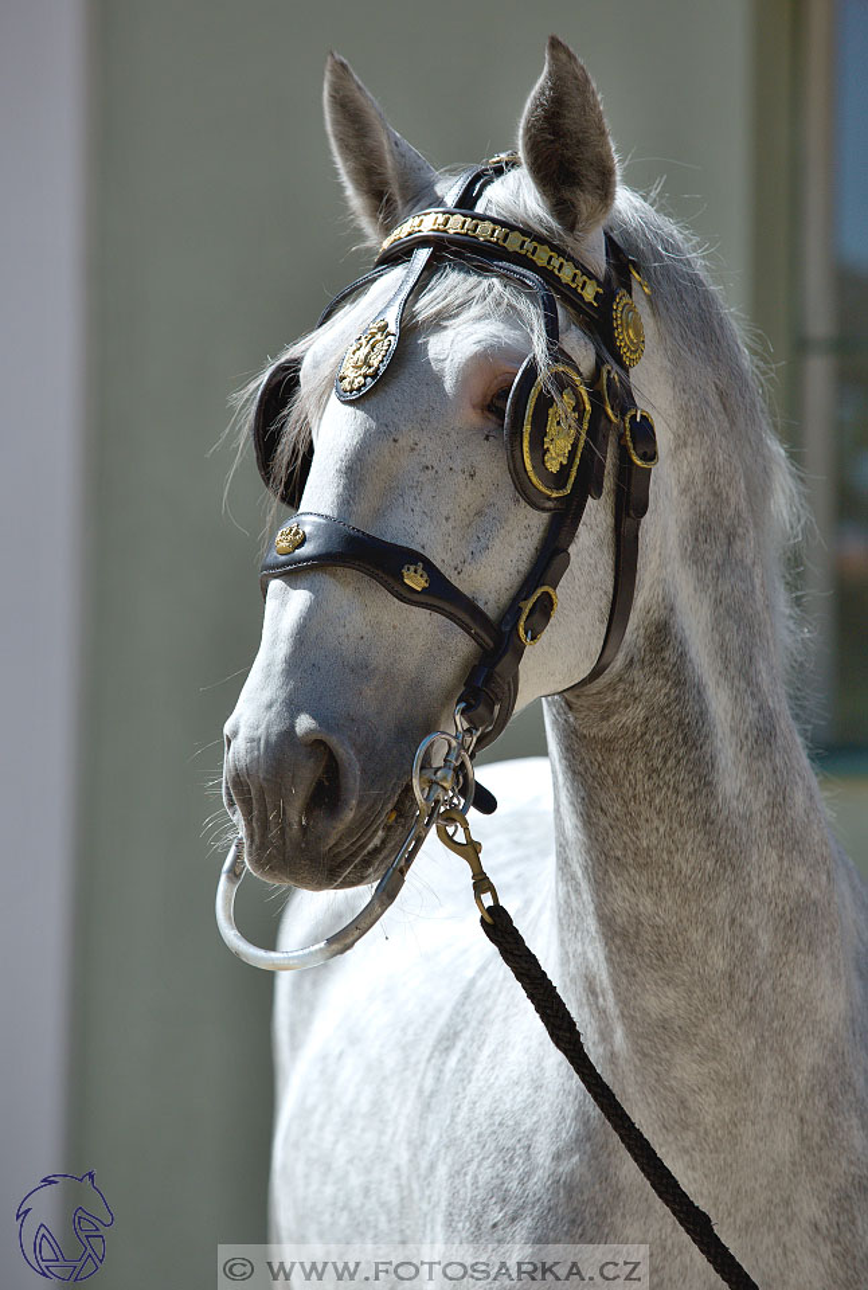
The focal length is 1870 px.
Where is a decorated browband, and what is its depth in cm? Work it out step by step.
Position in the image: (499, 251)
Opposite edges: (378, 313), (644, 278)
Apparent size = sqrt((644 - 378)^2 + (313 - 278)^2) = 268 px
Real size ≈ 19.9 cm
Depth = focal length * real size / apparent size = 1870 * 19.9 / 268 = 138.9 cm
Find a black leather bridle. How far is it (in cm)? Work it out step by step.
Position in the image: (532, 434)
Opposite edges: (479, 805), (511, 155)
Apparent size = sqrt((511 - 479)^2 + (805 - 155)^2) = 651 px
Real size ≈ 46.9 cm
Depth = focal length * real size / apparent size = 1870 * 46.9 / 651 = 134.7 cm
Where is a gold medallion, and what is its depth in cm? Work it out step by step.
Position in the image: (559, 433)
Opposite edges: (552, 473), (569, 389)
Apparent size = sqrt((569 - 552)^2 + (473 - 389)^2) = 86 px
Real size ≈ 6.1 cm
Depth = focal length * real size / apparent size = 1870 * 6.1 / 86 = 132.6 cm
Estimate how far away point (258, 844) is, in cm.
128.3
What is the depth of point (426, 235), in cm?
140.3
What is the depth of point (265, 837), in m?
1.28
